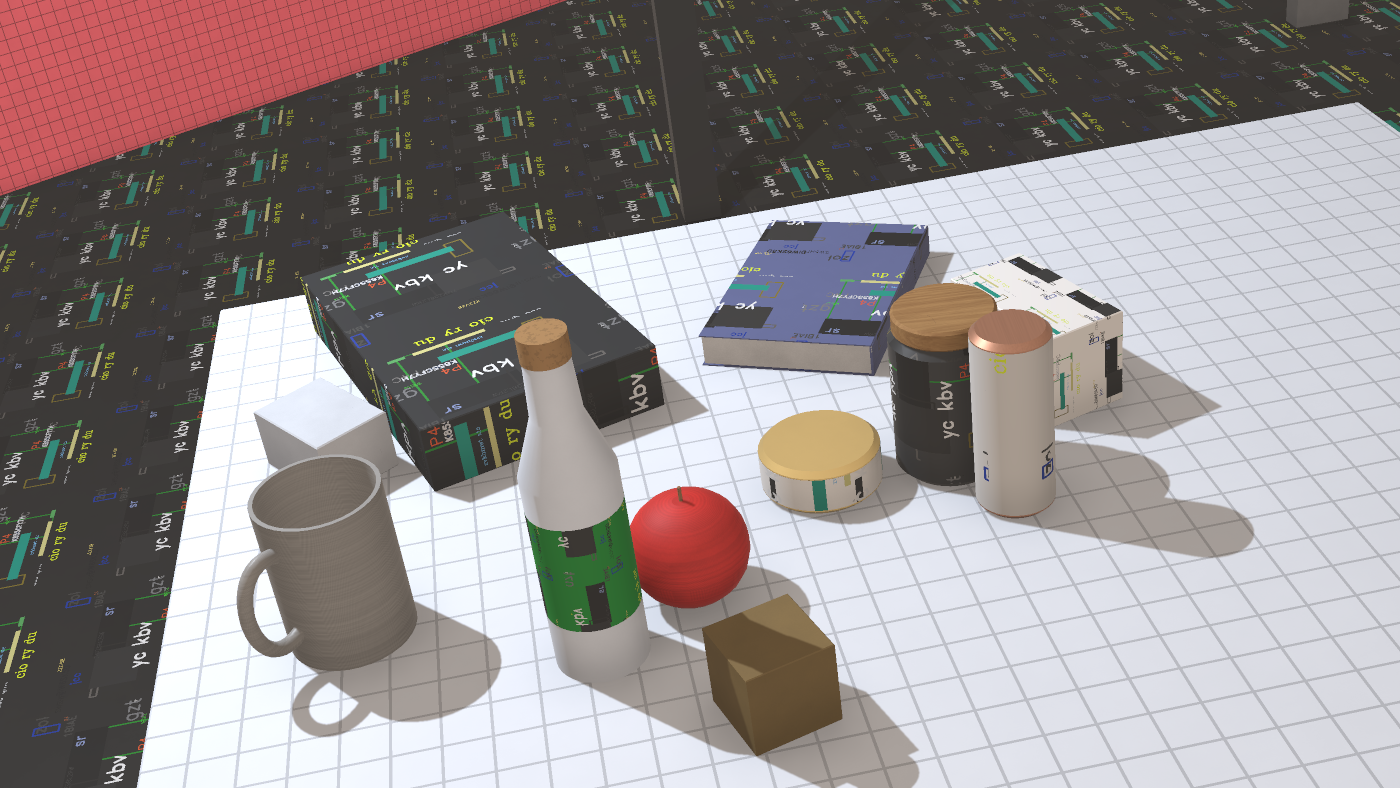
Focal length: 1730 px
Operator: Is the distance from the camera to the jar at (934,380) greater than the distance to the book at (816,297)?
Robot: no
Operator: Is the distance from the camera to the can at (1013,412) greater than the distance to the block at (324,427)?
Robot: no
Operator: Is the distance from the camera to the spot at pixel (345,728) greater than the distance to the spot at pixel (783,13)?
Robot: no
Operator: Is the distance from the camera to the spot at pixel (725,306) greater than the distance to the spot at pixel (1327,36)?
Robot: no
